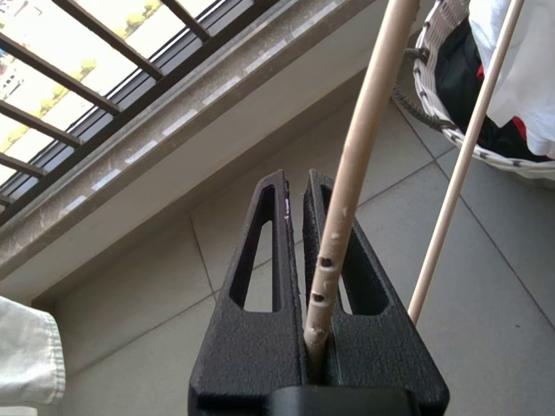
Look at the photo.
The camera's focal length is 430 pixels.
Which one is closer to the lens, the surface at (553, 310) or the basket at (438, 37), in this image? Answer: The basket at (438, 37)
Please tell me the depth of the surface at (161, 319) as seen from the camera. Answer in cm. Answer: About 116.5 cm
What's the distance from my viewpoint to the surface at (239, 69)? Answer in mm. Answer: About 888 mm
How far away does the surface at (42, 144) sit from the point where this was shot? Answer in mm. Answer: About 1012 mm
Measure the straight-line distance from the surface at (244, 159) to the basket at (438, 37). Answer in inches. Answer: About 22.7 in
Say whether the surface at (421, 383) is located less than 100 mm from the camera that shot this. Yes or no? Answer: Yes
